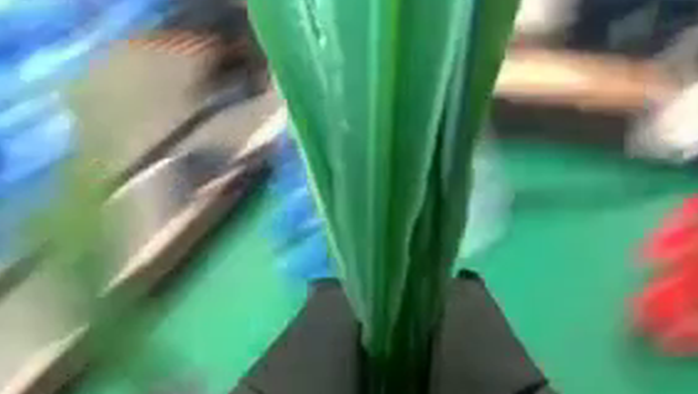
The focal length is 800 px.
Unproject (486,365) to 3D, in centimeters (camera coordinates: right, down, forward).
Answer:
(1.3, 1.6, 8.0)

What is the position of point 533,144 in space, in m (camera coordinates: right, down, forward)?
(0.154, -0.044, 0.687)

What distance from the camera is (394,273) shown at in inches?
3.48

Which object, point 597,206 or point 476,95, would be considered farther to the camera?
point 597,206

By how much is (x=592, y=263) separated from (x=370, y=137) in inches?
19.90

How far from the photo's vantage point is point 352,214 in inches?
3.43

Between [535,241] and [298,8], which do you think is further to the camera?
[535,241]

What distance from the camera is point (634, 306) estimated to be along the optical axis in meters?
0.491

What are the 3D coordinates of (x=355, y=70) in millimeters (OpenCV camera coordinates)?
(1, -13, 81)

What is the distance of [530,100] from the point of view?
73.2 centimetres

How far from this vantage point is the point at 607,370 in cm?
47.9

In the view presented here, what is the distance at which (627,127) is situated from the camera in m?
0.681

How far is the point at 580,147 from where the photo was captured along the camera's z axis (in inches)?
26.22

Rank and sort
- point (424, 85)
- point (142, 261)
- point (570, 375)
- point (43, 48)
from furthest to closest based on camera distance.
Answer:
point (142, 261), point (570, 375), point (43, 48), point (424, 85)

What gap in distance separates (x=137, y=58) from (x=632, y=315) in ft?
8.900

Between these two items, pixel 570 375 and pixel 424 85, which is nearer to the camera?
pixel 424 85

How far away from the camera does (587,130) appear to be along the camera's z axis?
68.5cm

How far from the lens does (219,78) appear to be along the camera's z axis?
277.0cm

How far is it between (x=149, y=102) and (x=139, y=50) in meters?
0.448

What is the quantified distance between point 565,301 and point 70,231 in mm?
364

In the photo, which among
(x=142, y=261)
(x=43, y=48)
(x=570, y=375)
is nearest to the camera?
(x=43, y=48)
